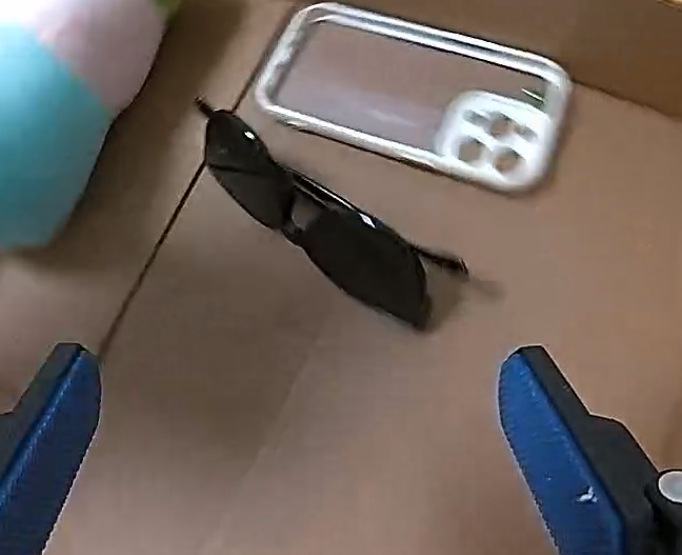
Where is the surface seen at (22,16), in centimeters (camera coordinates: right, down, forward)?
(-15.8, -12.6, 27.5)

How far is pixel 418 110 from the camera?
1.076 feet

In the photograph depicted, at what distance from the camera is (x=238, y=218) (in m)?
0.332

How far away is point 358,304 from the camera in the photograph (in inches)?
12.16

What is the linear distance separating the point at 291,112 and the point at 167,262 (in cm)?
10.4

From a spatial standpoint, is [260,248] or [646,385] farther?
[260,248]

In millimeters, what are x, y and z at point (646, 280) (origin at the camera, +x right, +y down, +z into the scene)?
(147, 6, 289)

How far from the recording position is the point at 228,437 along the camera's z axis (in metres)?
0.299

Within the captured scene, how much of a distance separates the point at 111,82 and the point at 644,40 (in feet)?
0.840

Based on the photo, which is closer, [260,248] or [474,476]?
[474,476]

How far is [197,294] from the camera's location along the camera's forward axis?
1.058ft

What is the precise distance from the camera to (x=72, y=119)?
0.913 feet

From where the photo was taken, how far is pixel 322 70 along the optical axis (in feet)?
1.135

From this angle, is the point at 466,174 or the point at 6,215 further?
the point at 466,174

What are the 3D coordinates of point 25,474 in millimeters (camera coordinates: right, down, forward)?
(-44, 30, 83)

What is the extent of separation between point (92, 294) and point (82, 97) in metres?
0.108

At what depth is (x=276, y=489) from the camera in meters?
0.290

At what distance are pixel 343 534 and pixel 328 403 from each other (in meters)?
0.062

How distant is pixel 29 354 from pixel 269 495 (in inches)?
6.02

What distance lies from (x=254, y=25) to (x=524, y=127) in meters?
0.172

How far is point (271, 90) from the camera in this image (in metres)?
0.347
